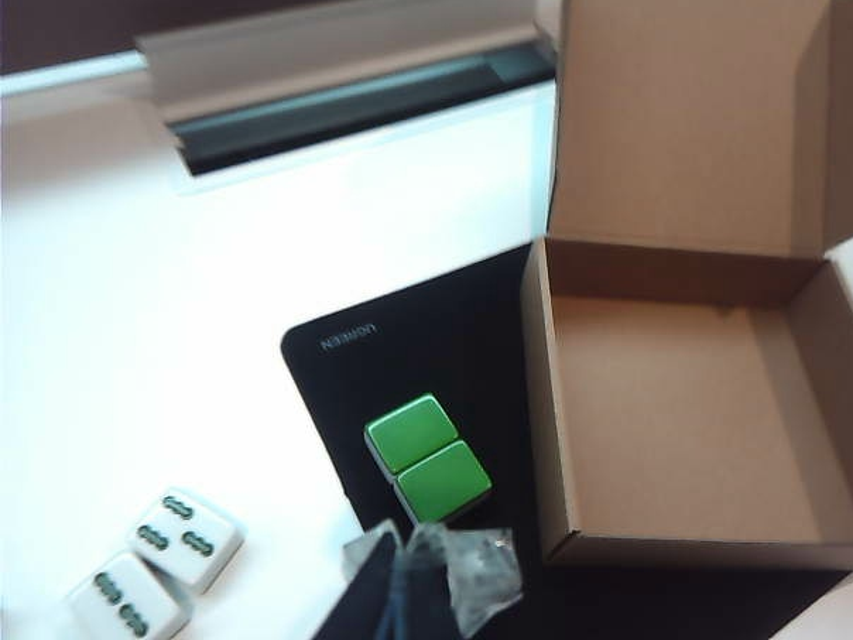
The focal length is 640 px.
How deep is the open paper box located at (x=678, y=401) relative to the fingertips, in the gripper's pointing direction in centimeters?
26.8 centimetres

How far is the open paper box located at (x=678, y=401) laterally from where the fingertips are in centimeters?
14.5 centimetres to the right

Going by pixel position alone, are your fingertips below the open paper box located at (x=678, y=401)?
yes

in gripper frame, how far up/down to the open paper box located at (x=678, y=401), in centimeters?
17.7 centimetres down

